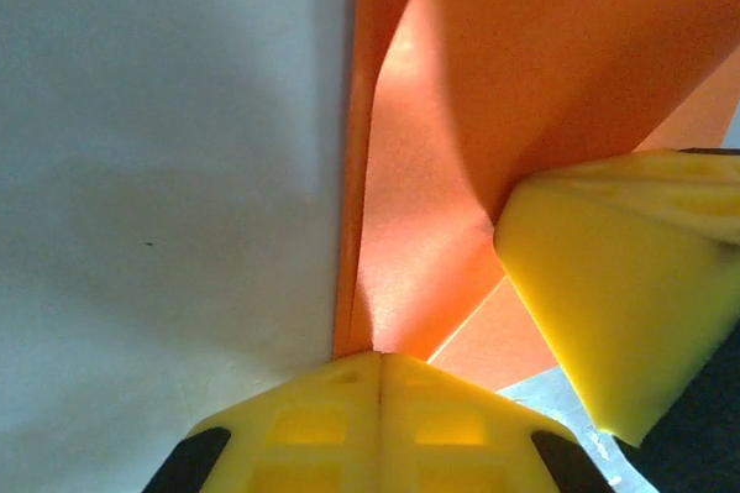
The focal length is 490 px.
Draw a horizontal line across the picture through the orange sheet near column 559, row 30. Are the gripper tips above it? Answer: no
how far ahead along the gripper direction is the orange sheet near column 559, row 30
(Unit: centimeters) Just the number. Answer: 1.0
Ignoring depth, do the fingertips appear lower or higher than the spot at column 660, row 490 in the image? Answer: higher
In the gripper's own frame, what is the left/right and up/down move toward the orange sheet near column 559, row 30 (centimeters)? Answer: right: 2.7, then up: 6.3
